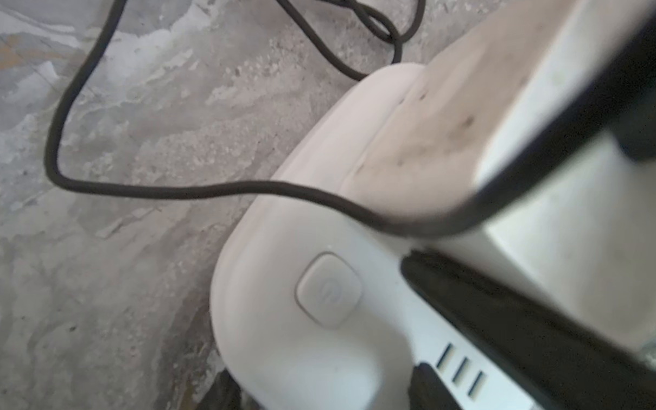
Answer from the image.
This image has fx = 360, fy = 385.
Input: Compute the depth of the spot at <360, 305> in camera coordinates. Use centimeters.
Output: 9.3 cm
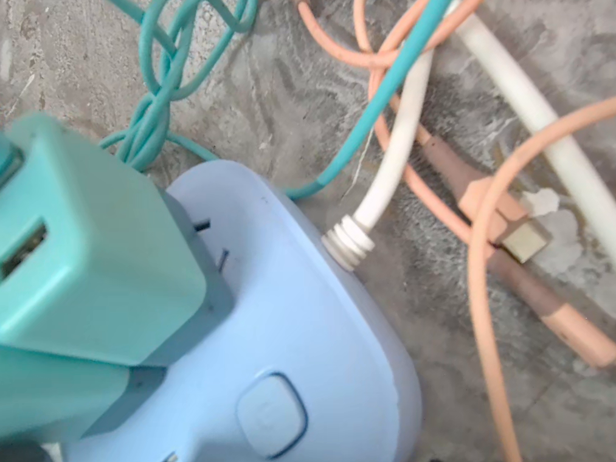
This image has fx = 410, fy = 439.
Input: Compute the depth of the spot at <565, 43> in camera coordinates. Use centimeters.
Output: 11.4 cm
